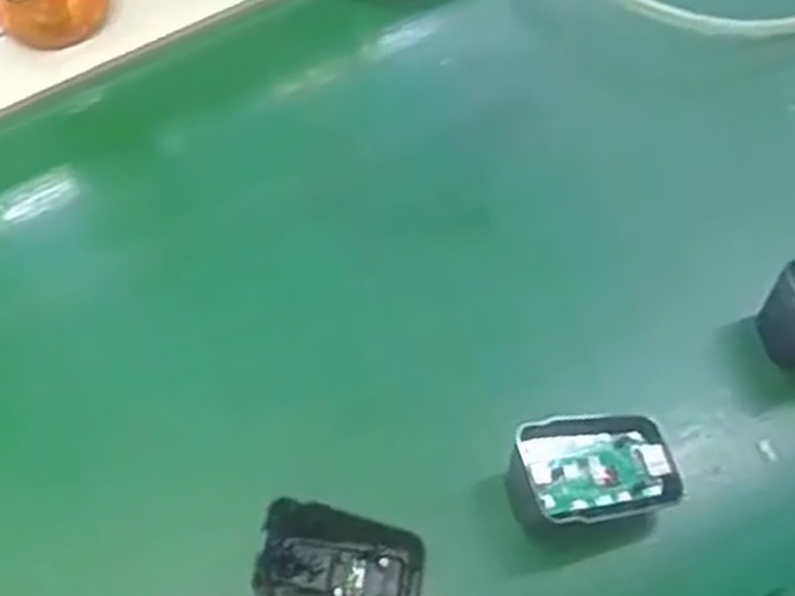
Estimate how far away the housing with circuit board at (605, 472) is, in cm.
41.4
